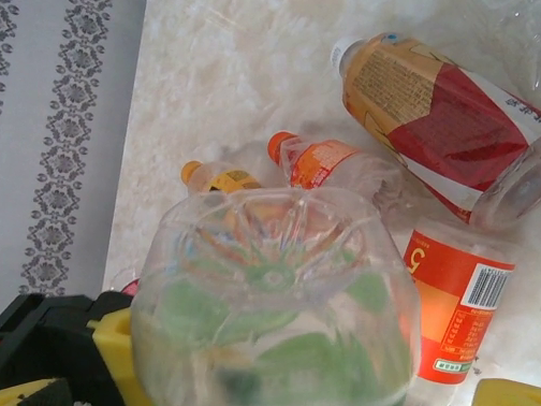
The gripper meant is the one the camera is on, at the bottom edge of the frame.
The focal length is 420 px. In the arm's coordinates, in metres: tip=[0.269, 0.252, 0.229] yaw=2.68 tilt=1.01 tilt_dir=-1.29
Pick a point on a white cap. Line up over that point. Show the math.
White cap: at (345, 43)
Where the gripper would land: (272, 400)
Error right in the picture ≈ -0.090 m, ignoring height (the point only appears right of the landing spot because of the viewpoint)
Error up in the picture ≈ 0.231 m
Picture right, in the arm's axes = (cos(yaw), sin(yaw)) = (cos(2.68), sin(2.68)) = (-0.895, 0.445)
Picture up, in the arm's axes = (-sin(yaw), cos(yaw)) = (-0.445, -0.895)
Move = error right × picture right + error up × picture up = -0.090 × (-0.895, 0.445) + 0.231 × (-0.445, -0.895) = (-0.022, -0.247) m
New position = tip + move = (0.269, 0.252) + (-0.022, -0.247) = (0.247, 0.005) m
Distance to move = √((-0.022)² + (-0.247)²) = 0.248 m
Already lined up (within 0.02 m)? 0.248 ≥ 0.02, so no
